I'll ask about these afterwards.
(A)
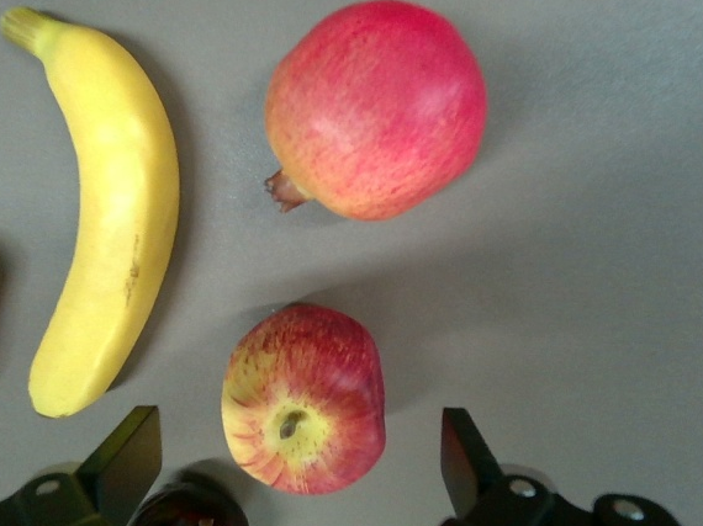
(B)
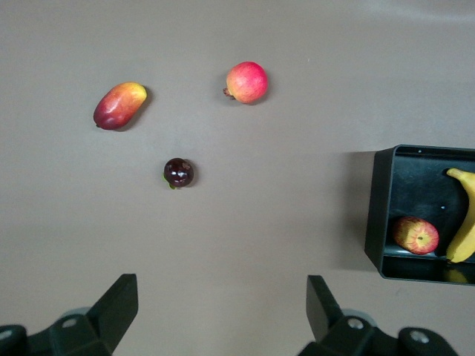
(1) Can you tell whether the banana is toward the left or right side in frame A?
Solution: left
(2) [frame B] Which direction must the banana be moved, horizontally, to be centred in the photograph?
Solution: left
